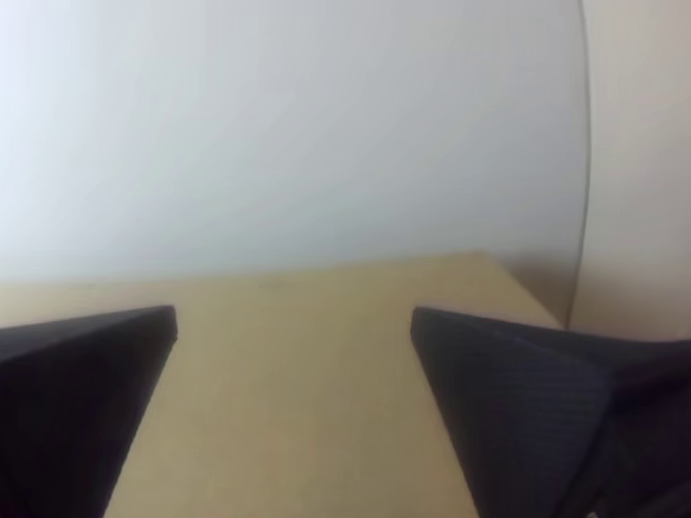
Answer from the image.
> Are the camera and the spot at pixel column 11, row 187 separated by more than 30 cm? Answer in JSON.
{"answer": true}
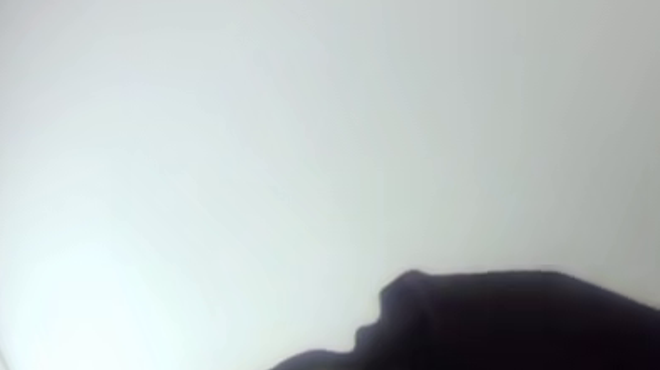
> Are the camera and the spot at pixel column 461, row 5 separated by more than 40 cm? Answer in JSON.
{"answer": true}
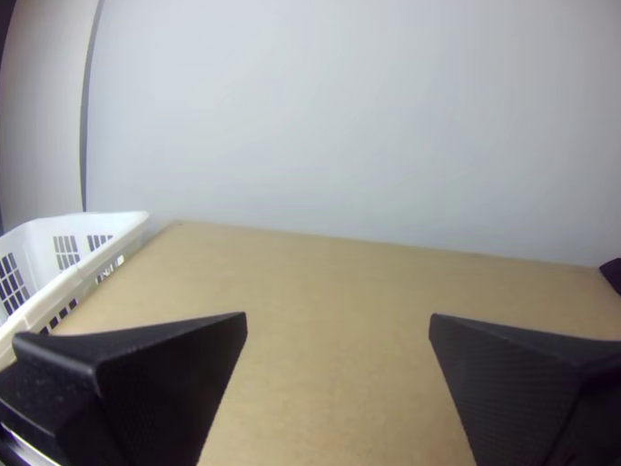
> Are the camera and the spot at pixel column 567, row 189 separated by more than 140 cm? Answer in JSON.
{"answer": false}
